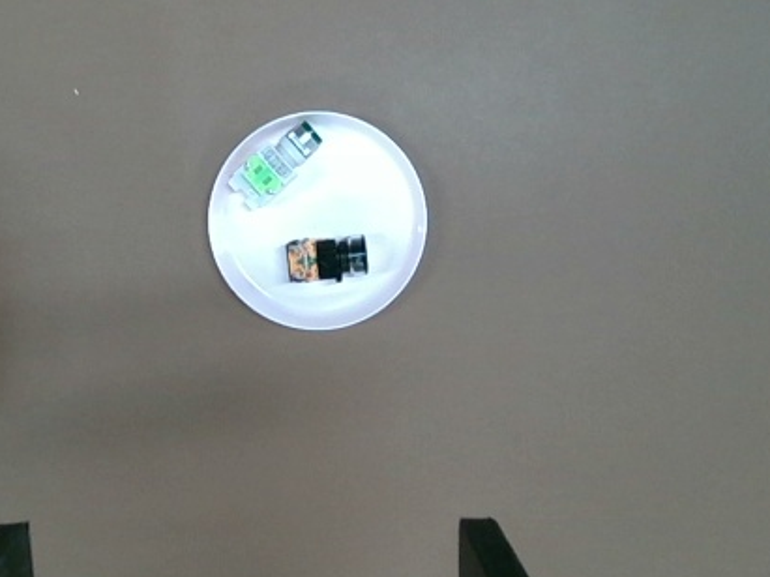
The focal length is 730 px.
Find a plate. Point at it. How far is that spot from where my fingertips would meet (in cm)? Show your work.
Where the fingertips would meet: at (245, 534), depth ≈ 16.4 cm
Plate: at (356, 188), depth ≈ 62.3 cm
Forward = object depth − fingertip depth = 62.3 − 16.4 = 45.9 cm
Right of the fingertips ≈ 6.5 cm
Down from the fingertips ≈ -13.1 cm
Total distance = √(forward² + right² + down²) = √(45.9² + 6.5² + (-13.1)²) = 48.2 cm
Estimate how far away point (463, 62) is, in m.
0.609
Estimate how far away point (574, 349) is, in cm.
63.3
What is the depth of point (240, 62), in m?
0.618
